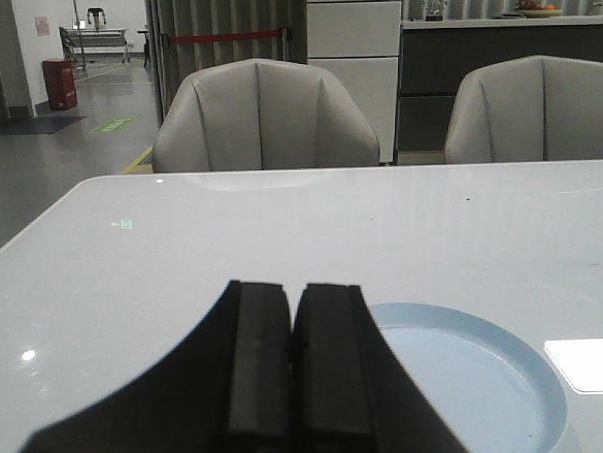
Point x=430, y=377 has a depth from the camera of 39.6 cm.
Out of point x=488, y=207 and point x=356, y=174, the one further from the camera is point x=356, y=174.
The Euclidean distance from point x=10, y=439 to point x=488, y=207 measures 61.7 cm.
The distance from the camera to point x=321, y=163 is 113.8 cm.
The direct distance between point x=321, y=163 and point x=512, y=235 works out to 57.0 cm.
